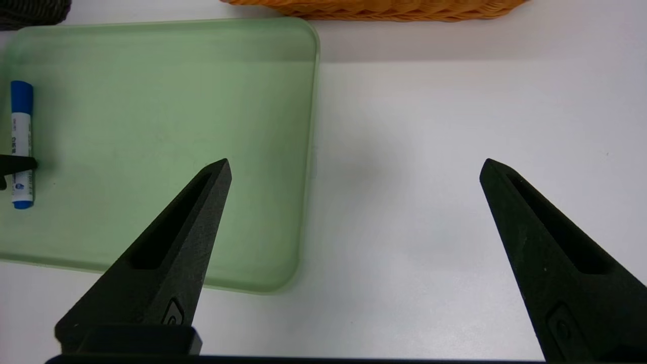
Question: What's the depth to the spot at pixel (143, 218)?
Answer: 337 mm

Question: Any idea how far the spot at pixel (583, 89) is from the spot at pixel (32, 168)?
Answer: 558 mm

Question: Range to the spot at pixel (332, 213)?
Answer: 305 mm

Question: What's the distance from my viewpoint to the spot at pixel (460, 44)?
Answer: 306 mm

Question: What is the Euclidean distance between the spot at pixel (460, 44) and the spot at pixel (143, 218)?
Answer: 358 mm

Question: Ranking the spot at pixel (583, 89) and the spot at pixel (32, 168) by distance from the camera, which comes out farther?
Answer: The spot at pixel (32, 168)

